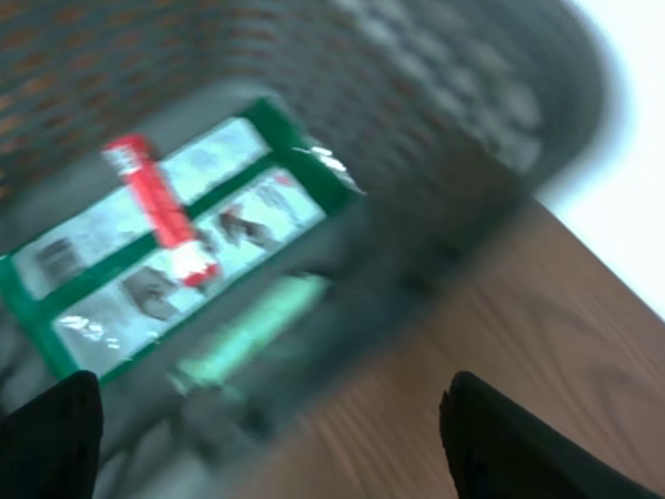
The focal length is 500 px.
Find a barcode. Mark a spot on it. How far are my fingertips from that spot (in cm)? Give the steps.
Where the fingertips would meet: at (263, 400), depth: about 9.5 cm
Barcode: at (60, 263), depth: about 41.6 cm
Forward = object depth - fingertip depth = 41.6 - 9.5 = 32.1 cm
Right of the fingertips: about -17.3 cm
Down from the fingertips: about 0.0 cm
Total distance = sqrt(forward^2 + right^2 + down^2) = sqrt(32.1^2 + (-17.3)^2 + 0.0^2) = 36.5 cm
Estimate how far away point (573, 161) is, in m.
0.23
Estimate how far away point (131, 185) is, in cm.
44.6
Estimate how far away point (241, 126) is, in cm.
48.4
